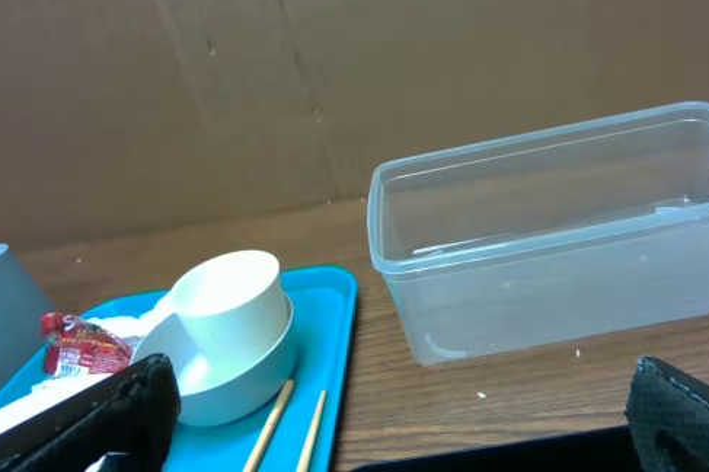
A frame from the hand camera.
(1) In the wrist cam view, is the teal tray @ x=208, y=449 up or down from where the gripper points, and by how much? (in cm) Leave out the unit. Positive means down.
Solution: 20.7
(2) For the teal tray, what's the left/right correction for the gripper? (in cm) Leave out the unit. Use signs: + is right.
Solution: -13.0
(3) find the forward offset of the teal tray from the fingertips along the gripper's axis
(in cm) Leave out the unit.
Solution: 14.7
